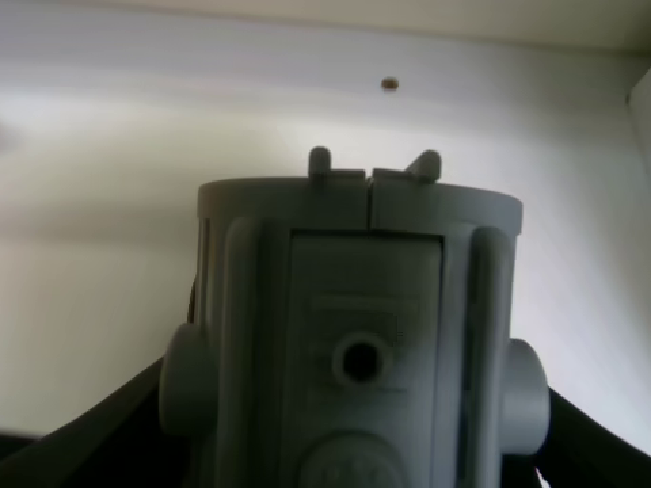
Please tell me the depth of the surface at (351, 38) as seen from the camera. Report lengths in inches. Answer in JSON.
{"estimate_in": 8}
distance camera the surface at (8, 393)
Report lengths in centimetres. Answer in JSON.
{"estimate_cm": 13}
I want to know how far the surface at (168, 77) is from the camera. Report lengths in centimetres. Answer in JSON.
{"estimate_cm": 20}
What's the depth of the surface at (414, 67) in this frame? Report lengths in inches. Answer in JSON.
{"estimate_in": 8}
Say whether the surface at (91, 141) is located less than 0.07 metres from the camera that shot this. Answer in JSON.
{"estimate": false}
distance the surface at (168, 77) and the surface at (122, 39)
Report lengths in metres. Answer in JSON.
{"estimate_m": 0.04}
